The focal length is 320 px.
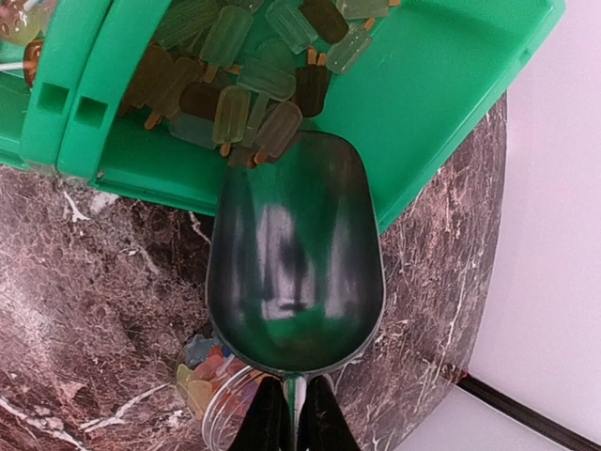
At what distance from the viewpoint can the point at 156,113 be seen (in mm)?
125

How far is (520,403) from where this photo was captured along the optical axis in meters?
0.553

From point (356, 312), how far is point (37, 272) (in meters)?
0.147

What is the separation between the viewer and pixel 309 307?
10.3cm

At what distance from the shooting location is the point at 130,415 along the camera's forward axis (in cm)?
17.1

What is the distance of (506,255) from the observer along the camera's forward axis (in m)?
0.499

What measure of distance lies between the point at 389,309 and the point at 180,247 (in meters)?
0.227

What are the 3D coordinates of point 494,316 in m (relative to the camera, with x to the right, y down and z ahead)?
(0.423, 0.188, 0.563)

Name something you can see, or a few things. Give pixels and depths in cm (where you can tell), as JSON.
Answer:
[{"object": "clear tub", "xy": [211, 381]}, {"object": "metal scoop", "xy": [296, 255], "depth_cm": 11.1}]

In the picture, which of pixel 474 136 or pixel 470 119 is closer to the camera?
pixel 470 119

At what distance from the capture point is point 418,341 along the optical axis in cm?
38.4

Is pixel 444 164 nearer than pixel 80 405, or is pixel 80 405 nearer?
pixel 80 405

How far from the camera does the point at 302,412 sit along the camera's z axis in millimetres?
71

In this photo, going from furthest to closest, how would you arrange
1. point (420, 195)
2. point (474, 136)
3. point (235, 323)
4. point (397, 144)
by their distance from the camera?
point (474, 136) → point (420, 195) → point (397, 144) → point (235, 323)

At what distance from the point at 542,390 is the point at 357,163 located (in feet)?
2.440

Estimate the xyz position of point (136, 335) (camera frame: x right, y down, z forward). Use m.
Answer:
(-0.089, 0.063, 0.163)

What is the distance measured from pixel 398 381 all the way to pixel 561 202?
373mm

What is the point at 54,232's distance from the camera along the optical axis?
125 mm
